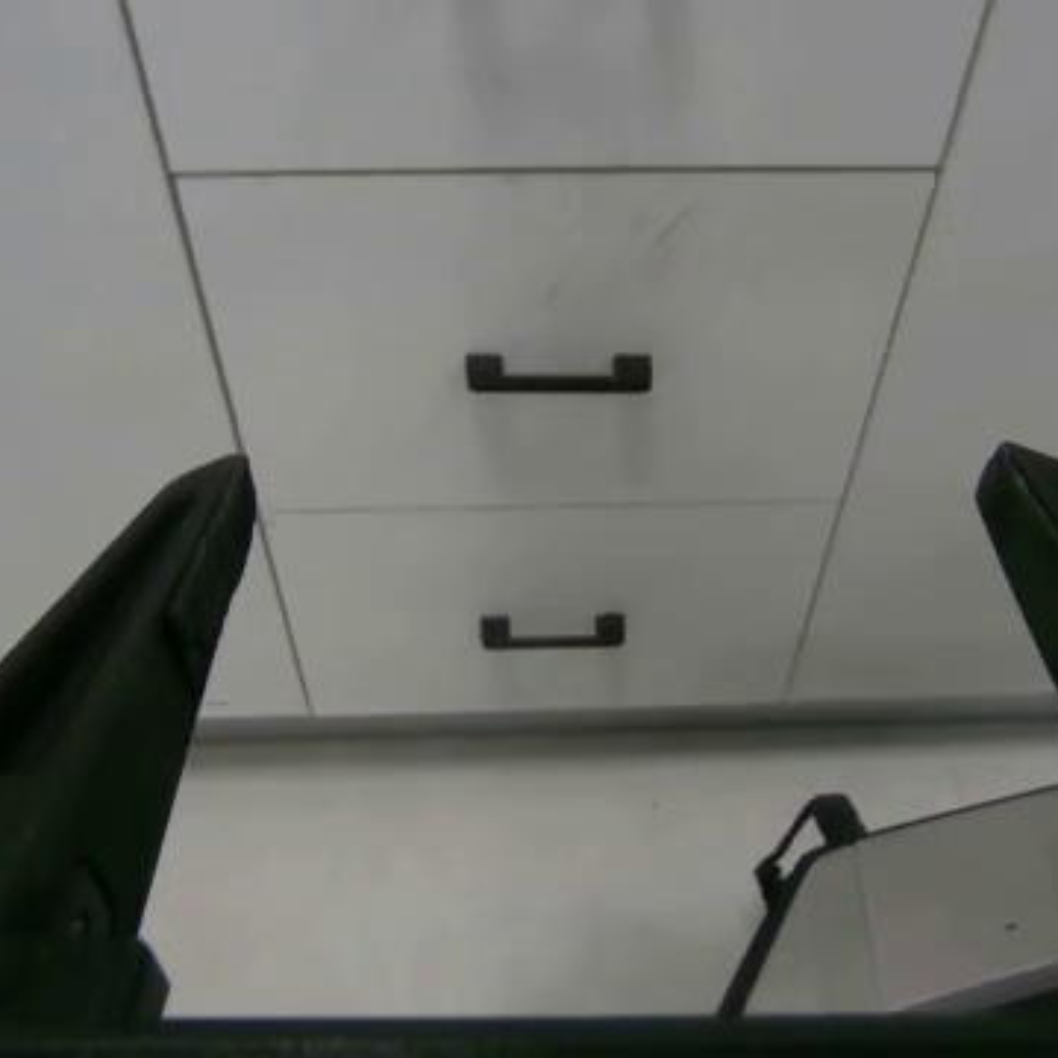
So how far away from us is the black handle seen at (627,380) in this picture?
Around 526 millimetres
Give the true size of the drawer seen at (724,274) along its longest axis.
Around 366 millimetres
